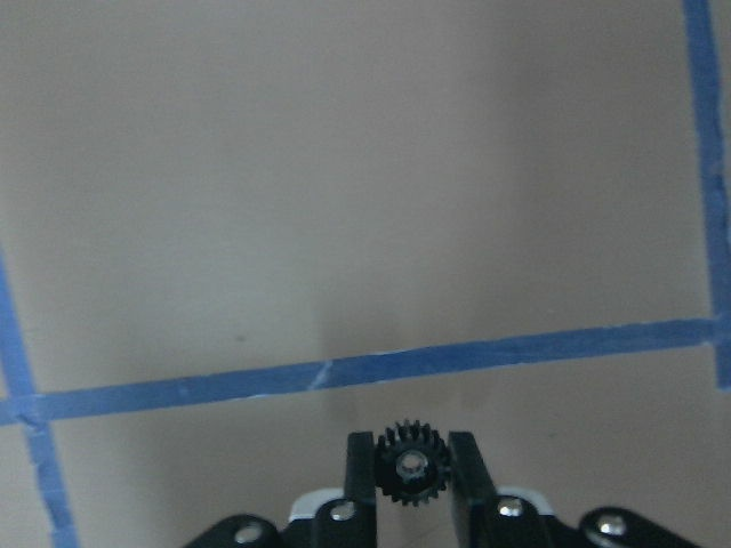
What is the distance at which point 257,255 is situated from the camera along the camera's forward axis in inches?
6.99

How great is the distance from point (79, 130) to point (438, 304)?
131 millimetres

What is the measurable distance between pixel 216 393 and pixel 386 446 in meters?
0.069

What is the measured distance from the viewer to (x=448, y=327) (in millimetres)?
180

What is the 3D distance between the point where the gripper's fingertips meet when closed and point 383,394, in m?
0.029

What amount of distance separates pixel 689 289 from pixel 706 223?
0.023m

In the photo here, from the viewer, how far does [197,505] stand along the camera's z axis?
0.189 metres

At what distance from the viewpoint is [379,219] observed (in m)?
0.176

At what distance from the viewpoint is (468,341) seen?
0.180 m

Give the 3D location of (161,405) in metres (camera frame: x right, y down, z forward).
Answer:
(-0.072, 0.045, 0.184)

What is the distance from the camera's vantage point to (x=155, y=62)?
0.170m

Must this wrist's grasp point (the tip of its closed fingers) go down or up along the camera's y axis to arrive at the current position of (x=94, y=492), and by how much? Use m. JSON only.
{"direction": "down", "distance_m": 0.020}

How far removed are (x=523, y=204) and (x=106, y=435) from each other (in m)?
0.164

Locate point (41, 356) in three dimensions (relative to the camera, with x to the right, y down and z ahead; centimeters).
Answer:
(-11.3, 2.8, 18.2)

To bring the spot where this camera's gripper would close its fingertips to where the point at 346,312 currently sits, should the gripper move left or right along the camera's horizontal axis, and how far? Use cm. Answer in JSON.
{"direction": "left", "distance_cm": 2.0}

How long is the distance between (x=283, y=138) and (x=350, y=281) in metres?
0.052

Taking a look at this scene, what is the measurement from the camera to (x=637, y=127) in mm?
172

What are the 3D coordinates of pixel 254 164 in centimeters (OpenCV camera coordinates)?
(-3.8, -3.7, 17.4)

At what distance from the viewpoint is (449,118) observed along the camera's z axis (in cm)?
17.2

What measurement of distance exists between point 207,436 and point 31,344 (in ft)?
0.223

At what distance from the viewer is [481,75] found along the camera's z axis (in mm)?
170

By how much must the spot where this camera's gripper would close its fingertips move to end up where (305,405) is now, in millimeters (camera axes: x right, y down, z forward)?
(-34, -12, 23)
